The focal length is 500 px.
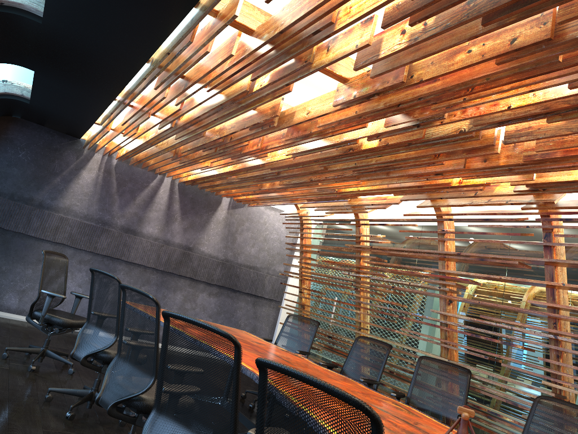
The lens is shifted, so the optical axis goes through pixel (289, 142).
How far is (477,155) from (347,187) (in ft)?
7.95

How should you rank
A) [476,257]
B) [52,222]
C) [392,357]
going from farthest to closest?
[52,222] > [392,357] > [476,257]

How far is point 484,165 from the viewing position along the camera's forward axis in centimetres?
434

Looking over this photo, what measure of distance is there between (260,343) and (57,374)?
7.55 feet

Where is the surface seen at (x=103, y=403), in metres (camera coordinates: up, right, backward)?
(-1.78, -1.27, -3.38)

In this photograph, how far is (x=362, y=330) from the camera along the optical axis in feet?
23.3

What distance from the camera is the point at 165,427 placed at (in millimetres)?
2546

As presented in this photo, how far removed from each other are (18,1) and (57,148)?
503 centimetres

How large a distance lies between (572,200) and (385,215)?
170 inches

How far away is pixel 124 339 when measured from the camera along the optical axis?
3.66 metres

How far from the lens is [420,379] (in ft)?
17.2

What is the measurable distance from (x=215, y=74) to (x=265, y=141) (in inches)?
73.5

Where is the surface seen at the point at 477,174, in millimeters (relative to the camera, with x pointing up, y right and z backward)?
(-291, 1734, -4560)

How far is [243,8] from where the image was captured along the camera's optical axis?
134 inches

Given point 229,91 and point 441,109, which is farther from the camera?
point 229,91

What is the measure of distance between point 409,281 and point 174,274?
427 cm

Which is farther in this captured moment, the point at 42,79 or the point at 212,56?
the point at 42,79

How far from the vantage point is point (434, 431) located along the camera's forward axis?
11.6 feet

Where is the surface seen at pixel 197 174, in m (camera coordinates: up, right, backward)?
(-0.55, -1.58, -8.52)

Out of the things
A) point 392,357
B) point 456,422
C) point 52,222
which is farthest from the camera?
point 52,222

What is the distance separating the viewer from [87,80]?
5291 mm

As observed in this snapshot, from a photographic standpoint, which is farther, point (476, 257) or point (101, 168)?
point (101, 168)

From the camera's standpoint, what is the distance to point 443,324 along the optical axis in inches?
227
